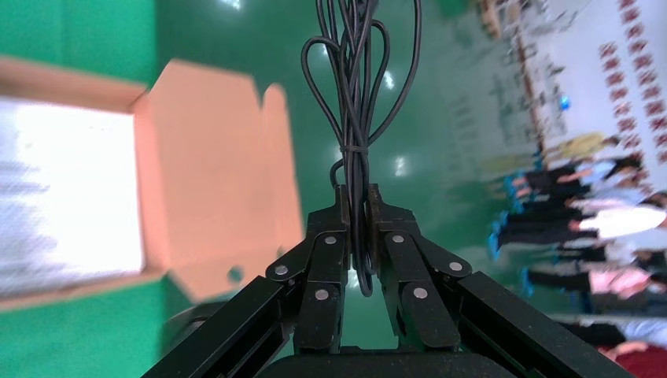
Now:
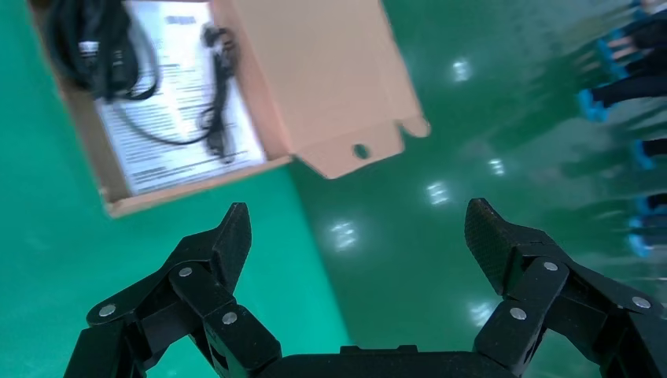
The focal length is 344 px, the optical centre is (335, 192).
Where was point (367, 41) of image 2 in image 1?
[271, 175]
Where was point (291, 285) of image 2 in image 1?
out of view
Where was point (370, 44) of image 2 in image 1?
[273, 178]
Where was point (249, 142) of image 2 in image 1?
[132, 249]
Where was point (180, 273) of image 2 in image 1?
on the gripper
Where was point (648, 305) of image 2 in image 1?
on the gripper
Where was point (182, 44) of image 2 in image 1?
[93, 152]
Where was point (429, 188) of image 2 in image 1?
hidden
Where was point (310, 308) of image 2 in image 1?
out of view
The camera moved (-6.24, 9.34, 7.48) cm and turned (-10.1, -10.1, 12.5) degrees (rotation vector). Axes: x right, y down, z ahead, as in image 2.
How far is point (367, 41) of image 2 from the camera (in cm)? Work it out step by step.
Same point in image 1: (271, 175)
Lens distortion: small
Without the rotation = (271, 175) rotated by (10.1, 10.1, -12.5) degrees = (323, 122)
Parallax in y = 122 - 41 = 81 px
Pixels from centre = 122 - 192 = -70 px
Depth = (focal length * move down - pixels from centre * move ahead) / parallax = (344 * 9.34 - (-70) * 7.48) / 81 = (3212.96 - (-523.6)) / 81 = 3736.56 / 81 = 46.1 cm
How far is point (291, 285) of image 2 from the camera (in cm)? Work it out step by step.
Same point in image 1: out of view, so can't triangulate
Estimated depth ~ 39.8 cm
